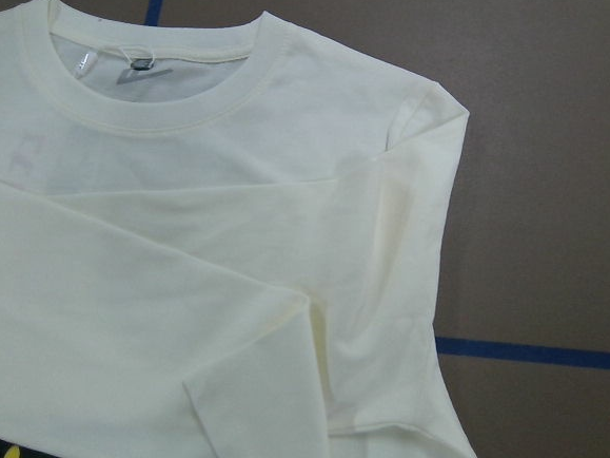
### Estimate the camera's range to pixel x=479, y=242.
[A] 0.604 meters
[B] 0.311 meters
B

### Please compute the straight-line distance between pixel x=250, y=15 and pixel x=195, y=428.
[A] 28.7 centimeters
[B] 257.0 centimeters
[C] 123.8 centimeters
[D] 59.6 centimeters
A

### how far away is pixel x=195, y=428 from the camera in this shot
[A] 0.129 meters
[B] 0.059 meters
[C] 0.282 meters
C

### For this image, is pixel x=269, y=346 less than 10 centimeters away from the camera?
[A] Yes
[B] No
B

